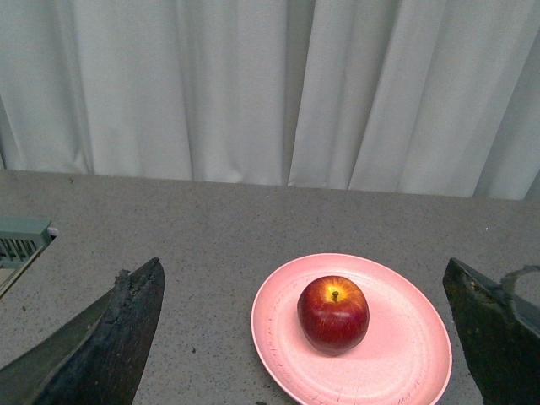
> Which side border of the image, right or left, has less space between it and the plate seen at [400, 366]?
right
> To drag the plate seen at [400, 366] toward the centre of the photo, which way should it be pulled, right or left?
left
